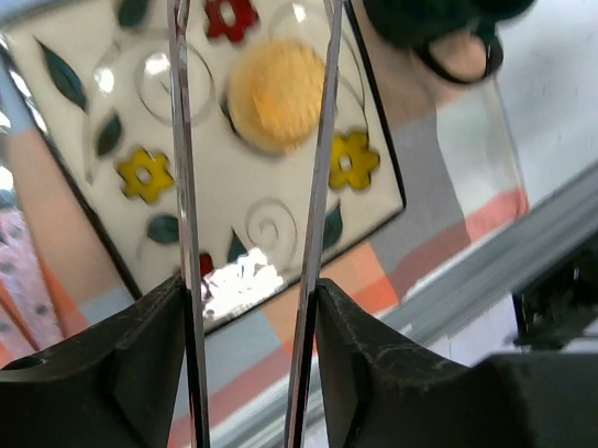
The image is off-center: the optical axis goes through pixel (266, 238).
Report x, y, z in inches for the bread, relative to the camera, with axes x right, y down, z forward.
(0.2, -3.4, 9.8)
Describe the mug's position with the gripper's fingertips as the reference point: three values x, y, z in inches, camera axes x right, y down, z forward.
(4.1, -6.6, 5.2)
